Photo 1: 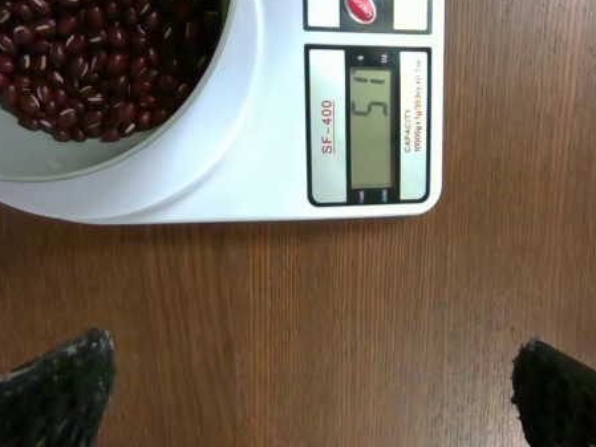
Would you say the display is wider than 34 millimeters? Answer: No
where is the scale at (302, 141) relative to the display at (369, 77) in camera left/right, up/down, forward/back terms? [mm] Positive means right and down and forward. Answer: -29, +28, -2
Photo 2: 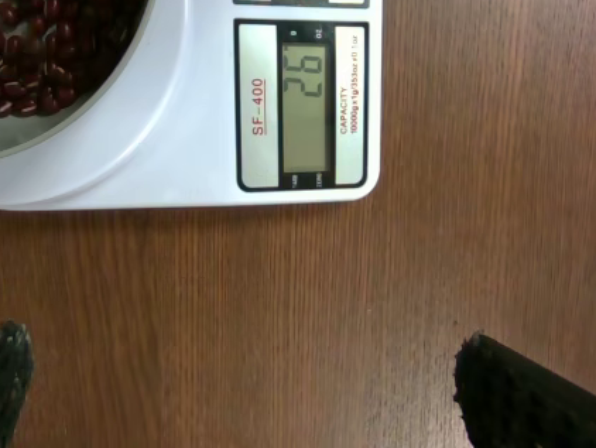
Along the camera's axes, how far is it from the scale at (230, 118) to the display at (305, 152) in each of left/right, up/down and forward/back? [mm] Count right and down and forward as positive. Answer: +31, +14, +7
